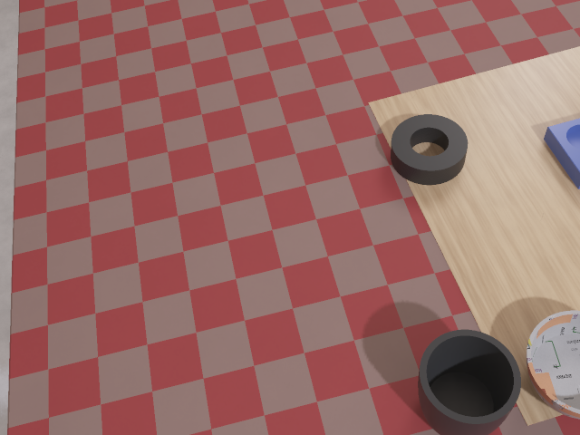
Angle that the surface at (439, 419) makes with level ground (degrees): 88 deg
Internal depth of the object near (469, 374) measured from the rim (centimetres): 4.9 cm
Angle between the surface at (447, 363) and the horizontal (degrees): 82 deg
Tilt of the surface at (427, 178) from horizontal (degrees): 90 deg
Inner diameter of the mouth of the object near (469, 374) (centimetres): 5.2 cm
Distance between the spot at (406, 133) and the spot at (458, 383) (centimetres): 21.6 cm
